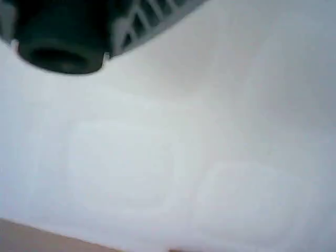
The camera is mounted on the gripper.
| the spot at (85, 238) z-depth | 7.0 in |
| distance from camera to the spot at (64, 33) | 2.8 in |
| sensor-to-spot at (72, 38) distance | 2.8 in |
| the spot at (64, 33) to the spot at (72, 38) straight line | 0.1 in |
